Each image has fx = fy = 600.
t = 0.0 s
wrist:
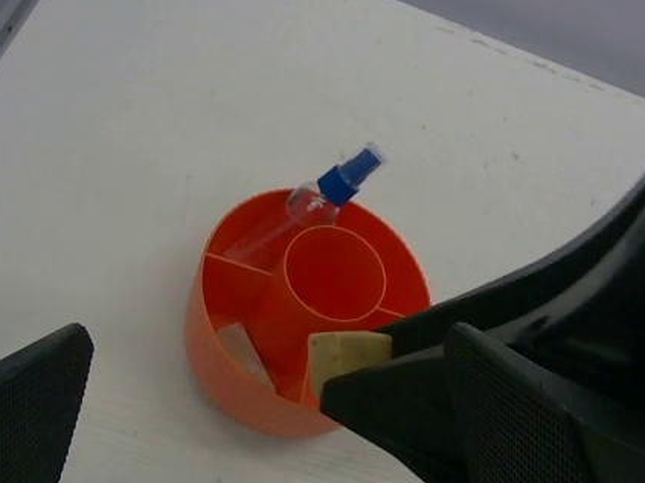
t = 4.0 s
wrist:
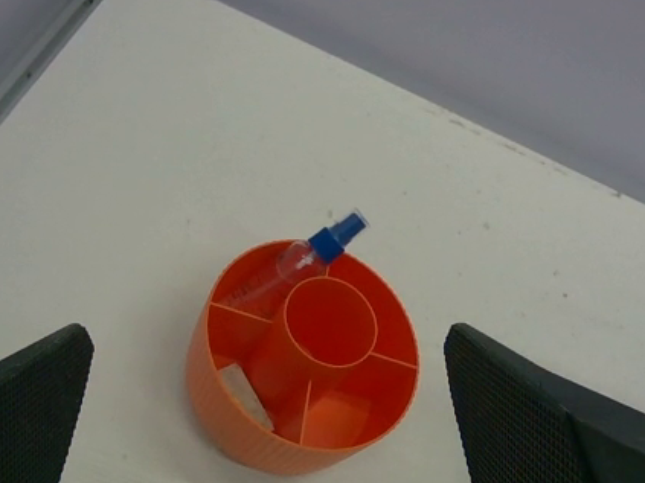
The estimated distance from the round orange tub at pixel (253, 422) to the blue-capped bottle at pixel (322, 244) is 12.7 cm.
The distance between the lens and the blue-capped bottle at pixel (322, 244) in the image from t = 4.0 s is 40.5 cm.
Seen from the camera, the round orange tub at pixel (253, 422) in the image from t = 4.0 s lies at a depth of 34.6 cm.
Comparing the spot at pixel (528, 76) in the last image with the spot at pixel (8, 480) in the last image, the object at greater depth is the spot at pixel (528, 76) in the last image.
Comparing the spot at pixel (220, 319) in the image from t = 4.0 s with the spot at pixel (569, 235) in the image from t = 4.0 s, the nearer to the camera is the spot at pixel (220, 319) in the image from t = 4.0 s.
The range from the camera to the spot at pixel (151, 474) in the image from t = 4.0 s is 38.7 cm.
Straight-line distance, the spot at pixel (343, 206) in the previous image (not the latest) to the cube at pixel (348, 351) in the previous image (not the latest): 20.4 cm.
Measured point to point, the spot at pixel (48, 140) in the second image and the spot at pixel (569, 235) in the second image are 55.9 cm apart.
